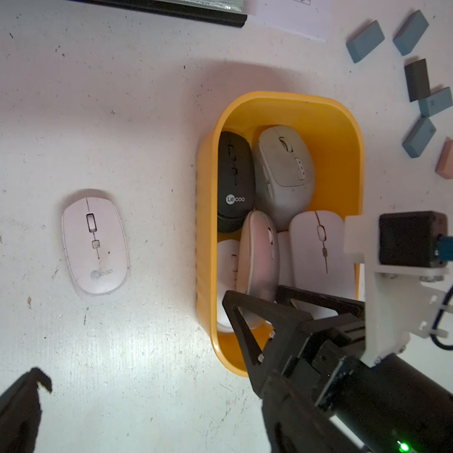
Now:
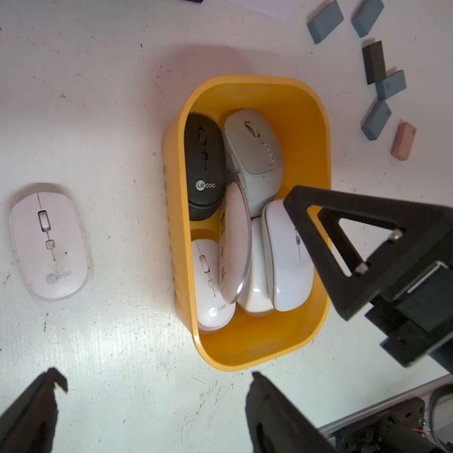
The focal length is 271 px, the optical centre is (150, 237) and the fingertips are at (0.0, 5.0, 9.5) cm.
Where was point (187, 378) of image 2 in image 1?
[214, 384]
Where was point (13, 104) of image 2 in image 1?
[70, 119]
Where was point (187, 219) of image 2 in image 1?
[215, 230]
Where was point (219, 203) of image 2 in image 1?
[246, 218]
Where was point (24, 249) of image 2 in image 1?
[73, 246]
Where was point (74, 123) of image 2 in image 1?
[121, 136]
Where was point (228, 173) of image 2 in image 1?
[256, 189]
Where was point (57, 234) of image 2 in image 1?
[102, 236]
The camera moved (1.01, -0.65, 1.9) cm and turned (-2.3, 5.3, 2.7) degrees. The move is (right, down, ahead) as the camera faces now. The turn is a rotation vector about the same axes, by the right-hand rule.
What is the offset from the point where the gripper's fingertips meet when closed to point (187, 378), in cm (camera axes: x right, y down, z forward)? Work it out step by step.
Same point in image 1: (214, 384)
Lens distortion: small
With the camera's turn undone = (214, 384) rotated by (2.3, -5.3, -2.7) degrees = (193, 365)
Parallax in y = 365 - 378 = -13 px
Pixels from centre = 365 - 237 = 128 px
Depth = (focal length · move down - pixels from centre · move ahead) / parallax = (271 · (-0.65) - 128 · 1.9) / (-13) = (-176.15 - 243.2) / (-13) = -419.35 / (-13) = 32.3 cm
Right of the camera ≈ 4.4 cm
Down from the camera ≈ 15.7 cm
Offset = (right, down, depth) - fingertips = (4.4, 15.7, 32.3) - (0.0, 5.0, 9.5) = (4.4, 10.7, 22.8) cm
Would the fingertips close on that exact spot? no
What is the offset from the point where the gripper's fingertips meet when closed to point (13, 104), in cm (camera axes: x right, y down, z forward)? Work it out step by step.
Same point in image 1: (70, 119)
Lens distortion: small
With the camera's turn undone = (70, 119) rotated by (2.3, -5.3, -2.7) degrees = (34, 106)
Parallax in x = 34 - 13 = 21 px
Pixels from centre = 34 - 150 = -116 px
Depth = (focal length · move right - pixels from centre · move ahead) / parallax = (271 · 1.01 - (-116) · 1.9) / 21 = (273.71 - (-220.4)) / 21 = 494.11 / 21 = 23.5 cm
Right of the camera ≈ -12.0 cm
Down from the camera ≈ -10.8 cm
Offset = (right, down, depth) - fingertips = (-12.0, -10.8, 23.5) - (0.0, 5.0, 9.5) = (-12.0, -15.8, 14.0) cm
Would the fingertips close on that exact spot? no
